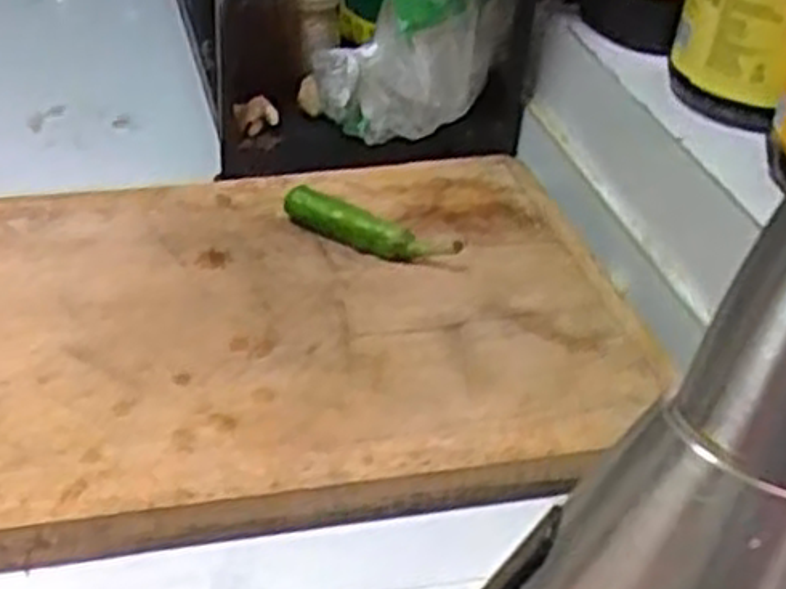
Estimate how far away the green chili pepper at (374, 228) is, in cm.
69.4
